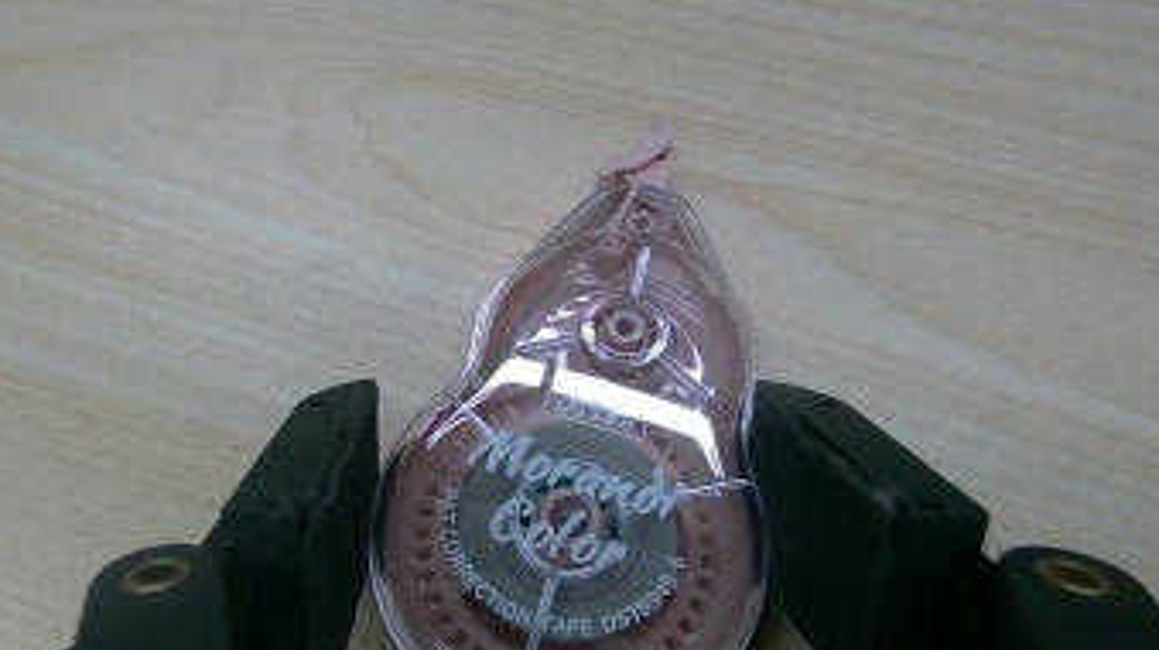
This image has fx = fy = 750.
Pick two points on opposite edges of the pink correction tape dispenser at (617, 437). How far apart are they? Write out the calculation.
Physical span ≈ 4.1 cm
Edge pixels: (398, 450), (742, 431)
Span in pixels = √((742 − 398)² + (450 − 431)²) = 345 px
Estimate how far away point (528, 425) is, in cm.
8.3
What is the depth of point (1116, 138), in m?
0.134
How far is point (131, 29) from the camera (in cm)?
15.2
